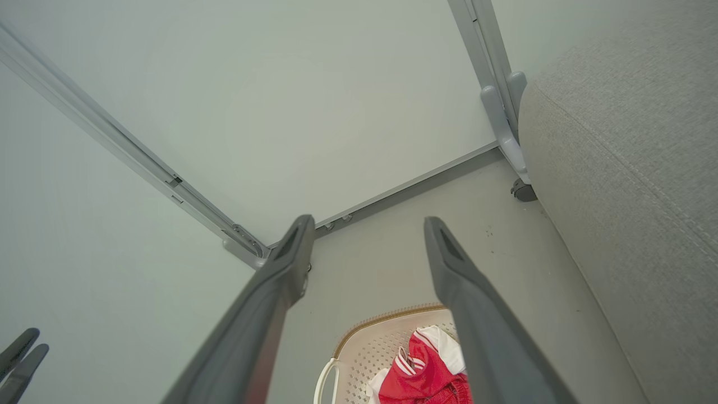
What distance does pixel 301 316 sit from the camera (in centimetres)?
89.4

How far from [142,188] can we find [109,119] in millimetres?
246

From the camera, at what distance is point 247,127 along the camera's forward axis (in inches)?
32.46

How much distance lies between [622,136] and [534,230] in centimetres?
41.6

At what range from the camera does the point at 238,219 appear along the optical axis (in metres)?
1.088

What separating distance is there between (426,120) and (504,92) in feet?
0.674

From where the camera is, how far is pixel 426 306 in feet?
1.584

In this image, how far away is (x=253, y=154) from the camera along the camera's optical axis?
88.6cm

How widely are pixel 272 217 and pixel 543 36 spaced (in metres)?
0.978

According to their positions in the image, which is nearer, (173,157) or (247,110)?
(247,110)

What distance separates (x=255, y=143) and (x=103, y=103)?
0.477 m

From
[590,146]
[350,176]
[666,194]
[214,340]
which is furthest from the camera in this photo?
[350,176]

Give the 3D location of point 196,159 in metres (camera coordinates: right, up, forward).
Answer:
(-0.559, 0.218, 0.917)

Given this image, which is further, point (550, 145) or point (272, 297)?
point (550, 145)

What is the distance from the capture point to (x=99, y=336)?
0.609m

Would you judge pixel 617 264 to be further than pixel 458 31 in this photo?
No

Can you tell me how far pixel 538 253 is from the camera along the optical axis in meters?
0.592

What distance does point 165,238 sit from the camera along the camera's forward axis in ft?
2.708

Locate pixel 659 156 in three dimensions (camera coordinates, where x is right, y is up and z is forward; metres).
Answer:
(0.257, 0.057, 0.221)

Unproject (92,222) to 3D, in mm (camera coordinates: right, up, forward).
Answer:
(-689, 1, 671)

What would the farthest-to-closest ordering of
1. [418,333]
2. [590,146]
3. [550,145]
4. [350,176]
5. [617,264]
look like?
[350,176], [418,333], [550,145], [590,146], [617,264]

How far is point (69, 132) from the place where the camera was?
68.7cm

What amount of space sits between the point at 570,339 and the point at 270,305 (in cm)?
57.6
